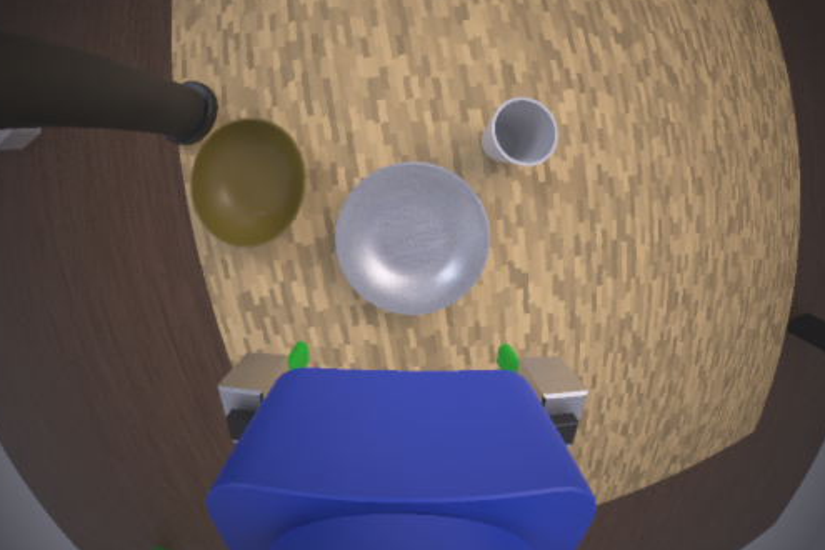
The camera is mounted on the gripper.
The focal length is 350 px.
In the wrist camera's image, what's the vertical gap between point (577, 210) and the gripper's pointing direction? Measure in m.

0.050 meters up

In the wrist camera's image, what's the vertical gap between the cup located at (520, 132) and the gripper's pointing direction? Measure in m.

0.143 meters up

In the wrist camera's image, what's the vertical gap between the bowl located at (249, 182) and the gripper's pointing direction? Measure in m.

0.085 meters up

In the wrist camera's image, what's the vertical gap between the bowl located at (412, 237) and the gripper's pointing direction? Measure in m.

0.010 meters up

In the wrist camera's image, what's the vertical gap between point (525, 54) and the gripper's pointing direction? Measure in m.

0.256 meters up

gripper has to go left to reach the bowl located at (249, 182)? Write 1 for yes and 0 for no.

1

